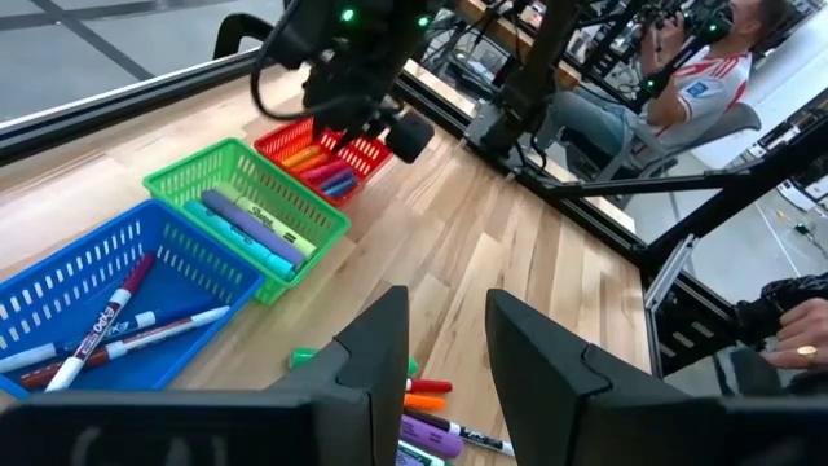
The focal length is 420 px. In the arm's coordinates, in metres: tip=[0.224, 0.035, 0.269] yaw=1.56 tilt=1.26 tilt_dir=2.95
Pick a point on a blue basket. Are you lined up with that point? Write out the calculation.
Blue basket: pixel (91, 311)
Going straight down, the gripper lands: below the picture
Error right in the picture ≈ -0.150 m
Error up in the picture ≈ 0.128 m
Picture right, in the arm's axes = (cos(yaw), sin(yaw)) = (cos(1.56), sin(1.56)) = (0.011, 1.000)
Picture up, in the arm's axes = (-sin(yaw), cos(yaw)) = (-1.000, 0.011)
Move = error right · picture right + error up · picture up = -0.150 · (0.011, 1.000) + 0.128 · (-1.000, 0.011) = (-0.130, -0.149) m
Target = tip + move = (0.224, 0.035) + (-0.130, -0.149) = (0.094, -0.114) m
Distance to move = √((-0.130)² + (-0.149)²) = 0.198 m
Lined up (within 0.02 m)? 0.198 ≥ 0.02, so no
